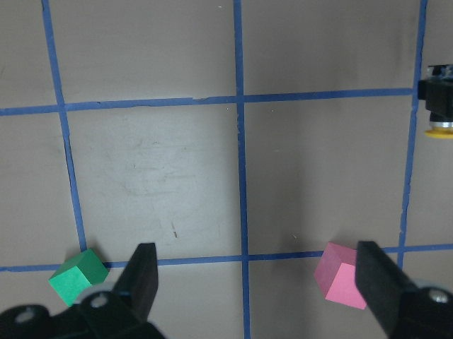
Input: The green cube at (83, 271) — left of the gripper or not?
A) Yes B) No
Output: A) Yes
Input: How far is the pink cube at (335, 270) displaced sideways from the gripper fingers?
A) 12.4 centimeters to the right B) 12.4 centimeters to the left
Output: A) 12.4 centimeters to the right
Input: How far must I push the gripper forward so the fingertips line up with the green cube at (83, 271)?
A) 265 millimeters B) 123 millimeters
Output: A) 265 millimeters
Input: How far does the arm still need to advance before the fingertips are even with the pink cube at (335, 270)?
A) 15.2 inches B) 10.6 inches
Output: B) 10.6 inches
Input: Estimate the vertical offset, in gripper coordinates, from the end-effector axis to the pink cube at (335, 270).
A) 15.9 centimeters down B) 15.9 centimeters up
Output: A) 15.9 centimeters down
